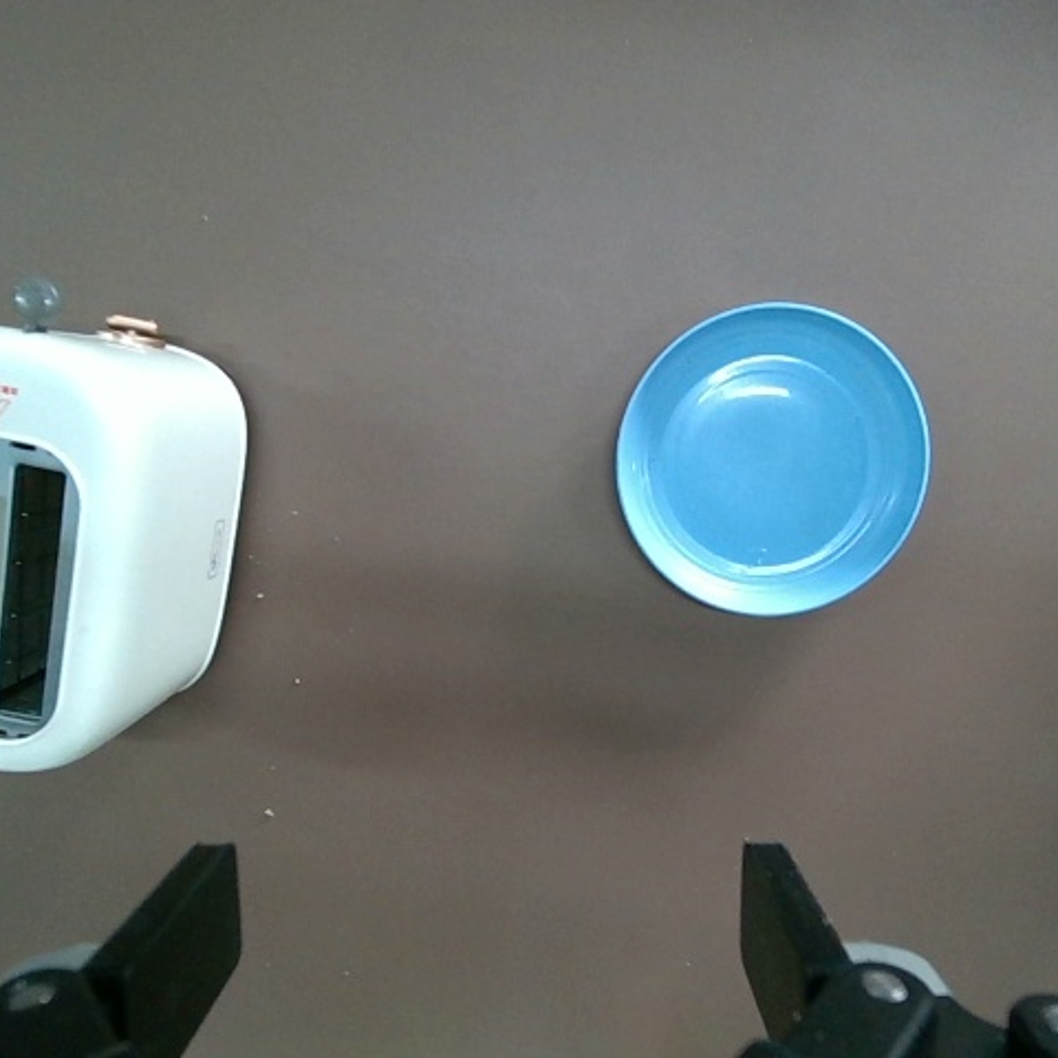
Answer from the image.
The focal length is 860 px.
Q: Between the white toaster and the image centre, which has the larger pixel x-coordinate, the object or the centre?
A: the centre
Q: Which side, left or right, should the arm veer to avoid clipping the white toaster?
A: right
